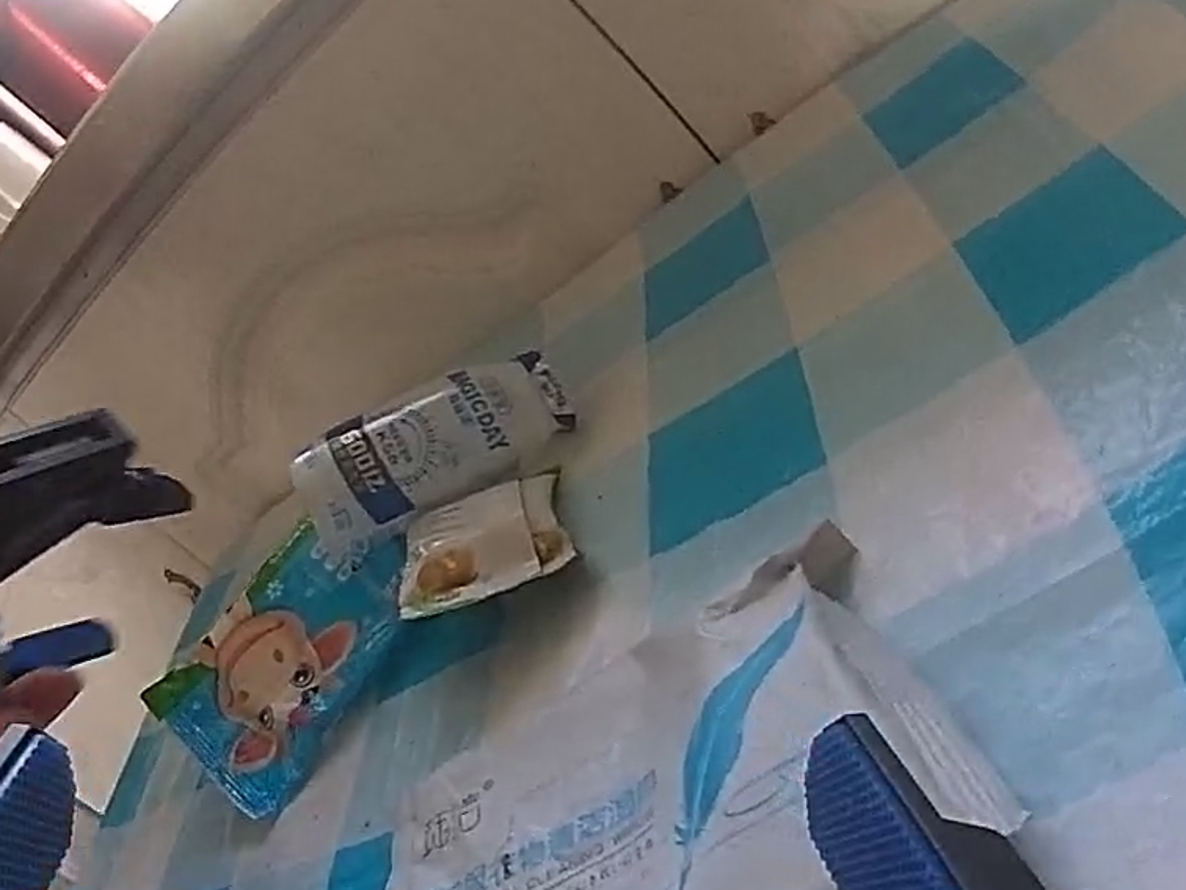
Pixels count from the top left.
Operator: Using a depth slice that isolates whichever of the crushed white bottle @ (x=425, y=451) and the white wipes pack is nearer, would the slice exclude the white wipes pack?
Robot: No
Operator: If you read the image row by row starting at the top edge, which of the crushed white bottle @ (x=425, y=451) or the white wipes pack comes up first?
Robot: The crushed white bottle
